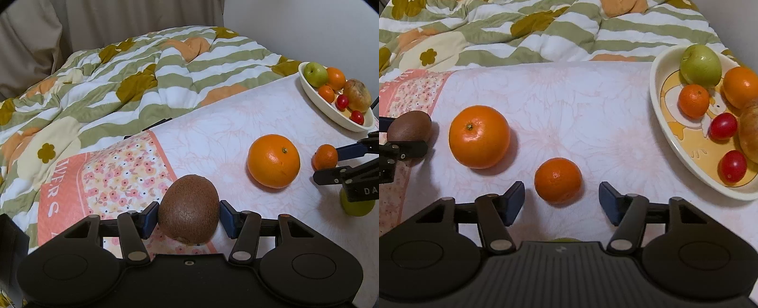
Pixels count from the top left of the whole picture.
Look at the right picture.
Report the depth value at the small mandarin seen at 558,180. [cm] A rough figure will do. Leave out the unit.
15
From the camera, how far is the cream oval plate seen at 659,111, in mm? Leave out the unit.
164
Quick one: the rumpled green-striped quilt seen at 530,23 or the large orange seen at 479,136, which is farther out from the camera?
rumpled green-striped quilt
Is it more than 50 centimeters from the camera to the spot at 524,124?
nope
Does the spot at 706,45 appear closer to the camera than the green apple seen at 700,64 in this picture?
nope
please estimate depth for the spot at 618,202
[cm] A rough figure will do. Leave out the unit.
11
